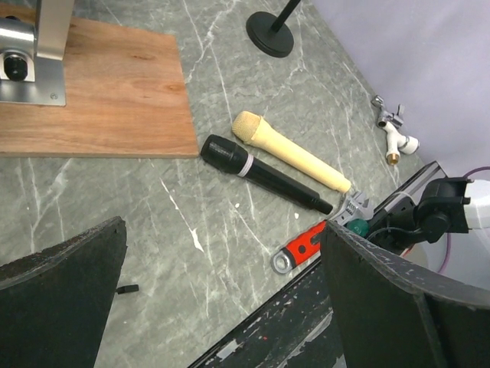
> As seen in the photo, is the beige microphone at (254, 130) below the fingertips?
No.
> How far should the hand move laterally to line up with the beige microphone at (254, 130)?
With respect to the gripper tips, the lateral displacement of the beige microphone at (254, 130) is 0.031 meters right.
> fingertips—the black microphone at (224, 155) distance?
Distance from the fingertips to the black microphone at (224, 155): 0.326 meters.
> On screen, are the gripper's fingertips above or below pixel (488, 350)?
The gripper's fingertips appear above pixel (488, 350) in the camera image.
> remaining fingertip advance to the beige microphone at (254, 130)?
Only counting the approach direction, the beige microphone at (254, 130) is forward of the fingertip plane by 0.304 meters.
